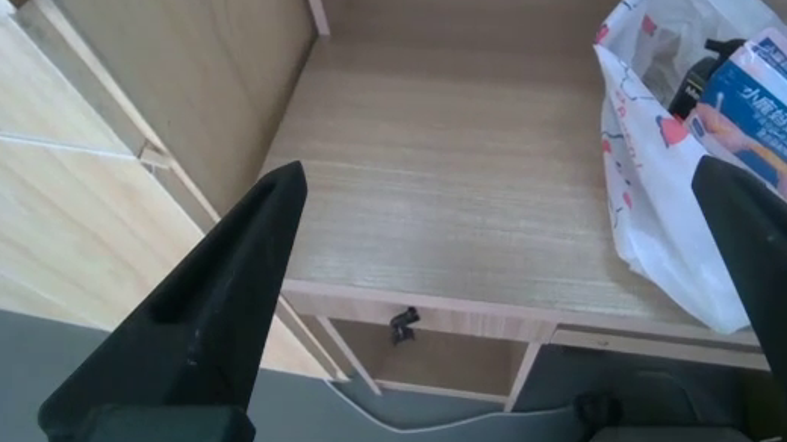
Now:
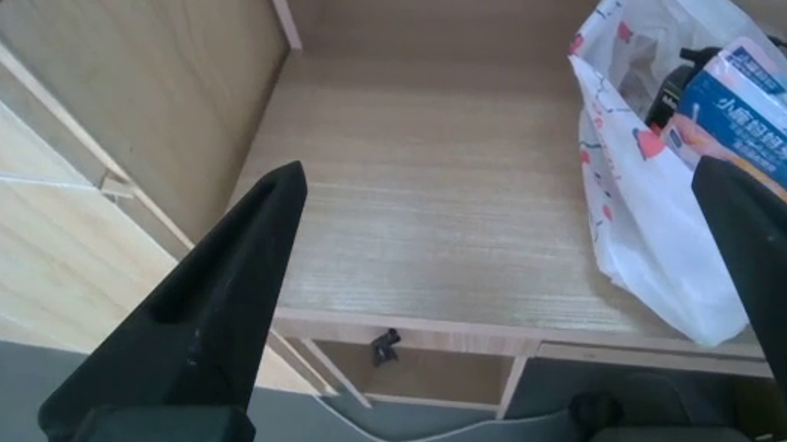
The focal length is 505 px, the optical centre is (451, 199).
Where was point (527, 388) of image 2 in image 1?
[536, 380]
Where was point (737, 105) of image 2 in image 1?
[762, 94]
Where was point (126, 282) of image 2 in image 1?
[153, 255]
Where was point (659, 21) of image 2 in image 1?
[683, 15]
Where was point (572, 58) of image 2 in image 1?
[597, 47]
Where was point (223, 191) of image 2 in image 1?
[251, 168]
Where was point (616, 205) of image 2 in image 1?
[637, 192]
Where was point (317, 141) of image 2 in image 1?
[341, 124]
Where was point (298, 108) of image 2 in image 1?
[325, 91]
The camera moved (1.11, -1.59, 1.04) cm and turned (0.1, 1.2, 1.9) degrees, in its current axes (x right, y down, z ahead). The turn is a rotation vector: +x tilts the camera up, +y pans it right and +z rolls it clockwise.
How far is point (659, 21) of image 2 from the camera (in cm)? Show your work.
Match in image 1: (683, 15)
Lens distortion: small
With the camera's turn undone = (683, 15) rotated by (-0.1, -1.2, -1.9) degrees = (664, 10)
Shift in y = 10 − 21 = -11 px
Pixels from centre = 10 − 199 = -189 px
Depth = (focal length × move down − pixels from centre × move ahead) ÷ shift = (505 × (-1.59) − (-189) × 1.04) ÷ (-11) = (-802.95 − (-196.56)) ÷ (-11) = -606.39 ÷ (-11) = 55.1 cm
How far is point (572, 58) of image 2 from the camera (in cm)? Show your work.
Match in image 1: (597, 47)
Lens distortion: small
With the camera's turn undone = (597, 47) rotated by (-0.1, -1.2, -1.9) degrees = (580, 44)
Shift in y = 44 − 58 = -14 px
Pixels from centre = 44 − 199 = -155 px
Depth = (focal length × move down − pixels from centre × move ahead) ÷ shift = (505 × (-1.59) − (-155) × 1.04) ÷ (-14) = (-802.95 − (-161.2)) ÷ (-14) = -641.75 ÷ (-14) = 45.8 cm
